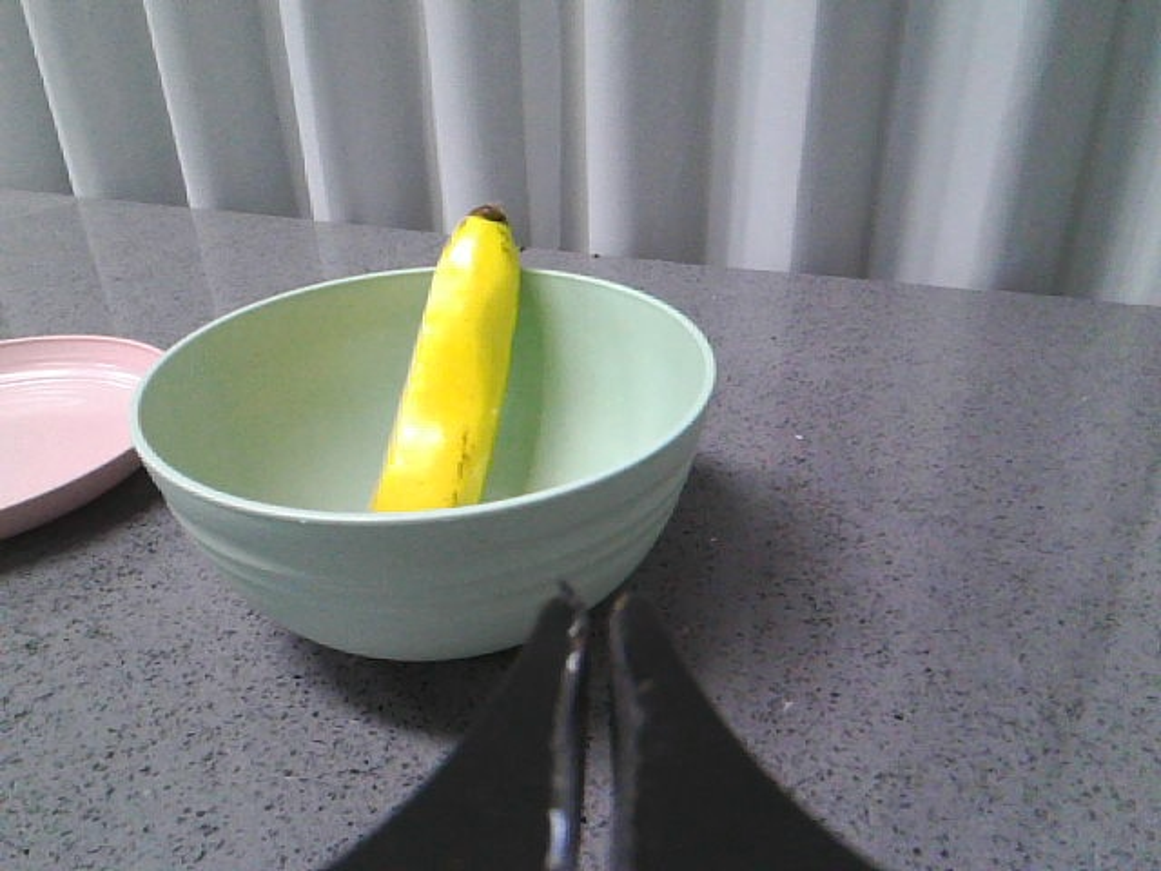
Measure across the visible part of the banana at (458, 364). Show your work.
Real size ≈ 3.8 cm
Endpoints: (414, 352), (506, 378)
Apparent size = √((506 − 414)² + (378 − 352)²) = 96 px
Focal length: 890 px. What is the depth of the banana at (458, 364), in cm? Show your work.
Depth = focal length × real size / apparent size = 890 × 3.8 / 96 = 35.2 cm
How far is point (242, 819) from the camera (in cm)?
25.8
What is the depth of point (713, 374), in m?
0.297
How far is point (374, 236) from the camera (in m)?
0.768
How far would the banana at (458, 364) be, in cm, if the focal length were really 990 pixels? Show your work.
Depth = focal length × real size / apparent size = 990 × 3.8 / 96 = 39.2 cm
